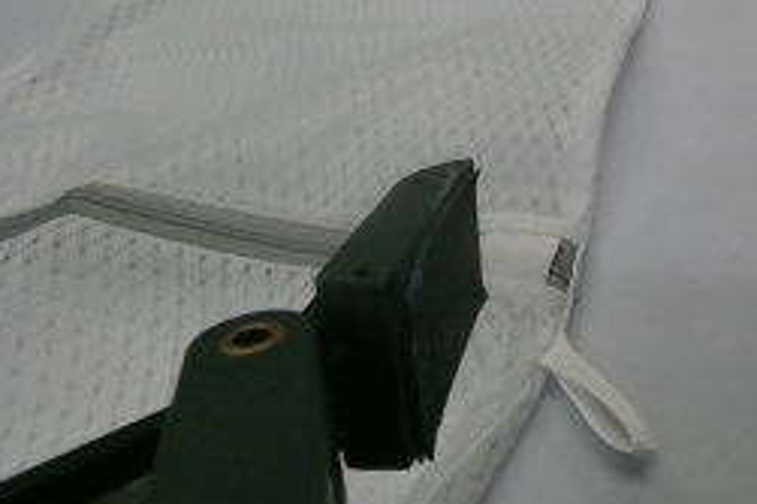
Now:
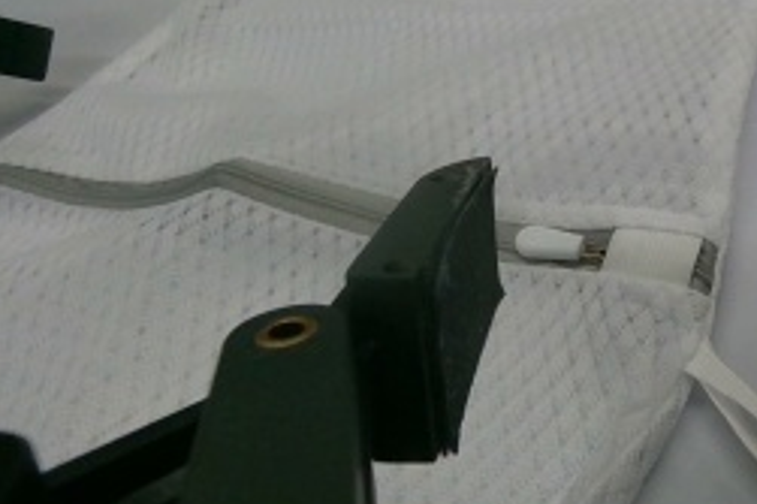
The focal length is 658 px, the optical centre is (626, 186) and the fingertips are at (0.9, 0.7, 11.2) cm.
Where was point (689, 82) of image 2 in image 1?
[553, 90]
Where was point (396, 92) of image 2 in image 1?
[269, 110]
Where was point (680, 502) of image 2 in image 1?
[530, 486]
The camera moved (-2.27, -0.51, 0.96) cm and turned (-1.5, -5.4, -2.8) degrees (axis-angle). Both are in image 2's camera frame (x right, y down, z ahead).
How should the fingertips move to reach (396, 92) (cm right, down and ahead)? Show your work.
Match in image 1: (269, 110)
Lens distortion: small
Corrected for the turn = (269, 110) rotated by (1.5, 5.4, 2.8) degrees = (349, 81)
Disparity in x = 349 - 396 = -47 px
Pixels from centre = 349 - 626 = -277 px
Depth = (focal length * move right - pixels from centre * move ahead) / disparity = (658 * (-2.27) - (-277) * 0.96) / (-47) = (-1493.66 - (-265.92)) / (-47) = -1227.74 / (-47) = 26.1 cm
Right of the camera = (x - centre x) * depth / focal length = (396 - 626) * 26.1 / 658 = -9.1 cm
Down from the camera = (y - centre y) * depth / focal length = (92 - 186) * 26.1 / 658 = -3.7 cm
Offset = (right, down, depth) - fingertips = (-9.1, -3.7, 26.1) - (0.9, 0.7, 11.2) = (-10.0, -4.4, 14.9) cm
Between the fingers? no
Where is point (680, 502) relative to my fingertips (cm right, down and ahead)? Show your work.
Match in image 1: (530, 486)
Lens distortion: small
Corrected for the turn = (530, 486) rotated by (1.5, 5.4, 2.8) degrees = (580, 459)
Disparity in x = 580 - 680 = -100 px
Pixels from centre = 580 - 626 = -46 px
Depth = (focal length * move right - pixels from centre * move ahead) / disparity = (658 * (-2.27) - (-46) * 0.96) / (-100) = (-1493.66 - (-44.16)) / (-100) = -1449.5 / (-100) = 14.5 cm
Right of the camera = (x - centre x) * depth / focal length = (680 - 626) * 14.5 / 658 = 1.2 cm
Down from the camera = (y - centre y) * depth / focal length = (502 - 186) * 14.5 / 658 = 7.0 cm
Offset = (right, down, depth) - fingertips = (1.2, 7.0, 14.5) - (0.9, 0.7, 11.2) = (0.3, 6.3, 3.3) cm
Between the fingers? no
